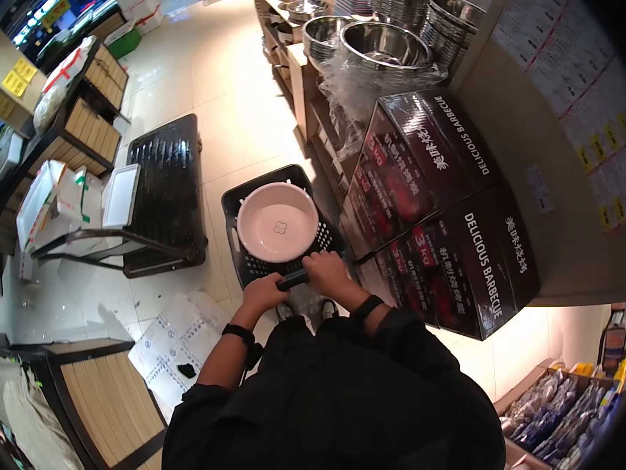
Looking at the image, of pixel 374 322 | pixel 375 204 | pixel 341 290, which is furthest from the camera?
pixel 375 204

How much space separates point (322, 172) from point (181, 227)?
90.4 centimetres

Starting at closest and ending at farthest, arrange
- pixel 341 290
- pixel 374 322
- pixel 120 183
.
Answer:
pixel 374 322 < pixel 341 290 < pixel 120 183

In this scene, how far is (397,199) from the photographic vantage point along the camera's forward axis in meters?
0.503

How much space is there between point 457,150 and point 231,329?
22.50 inches

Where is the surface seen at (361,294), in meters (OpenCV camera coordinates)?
(0.098, 0.118, 0.468)

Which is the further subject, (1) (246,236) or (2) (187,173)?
(2) (187,173)

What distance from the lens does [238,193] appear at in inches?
40.17

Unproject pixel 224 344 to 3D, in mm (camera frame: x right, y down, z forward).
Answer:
(-168, 213, 407)

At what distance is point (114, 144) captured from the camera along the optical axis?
1.432 metres

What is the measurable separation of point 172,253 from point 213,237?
1.209 ft

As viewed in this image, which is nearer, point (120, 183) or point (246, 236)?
point (246, 236)

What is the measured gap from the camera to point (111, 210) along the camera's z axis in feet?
3.803

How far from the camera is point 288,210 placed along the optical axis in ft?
3.506

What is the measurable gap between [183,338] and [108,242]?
3.424 ft

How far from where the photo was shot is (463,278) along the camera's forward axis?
0.347m

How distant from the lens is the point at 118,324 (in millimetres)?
1229

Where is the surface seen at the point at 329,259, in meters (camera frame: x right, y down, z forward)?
(0.037, 0.056, 0.549)

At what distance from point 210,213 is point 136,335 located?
1022 mm

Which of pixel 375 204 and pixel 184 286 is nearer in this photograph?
pixel 375 204

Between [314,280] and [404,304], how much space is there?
32.8 cm

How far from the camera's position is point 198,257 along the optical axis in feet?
3.785

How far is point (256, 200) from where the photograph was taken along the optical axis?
1.028m
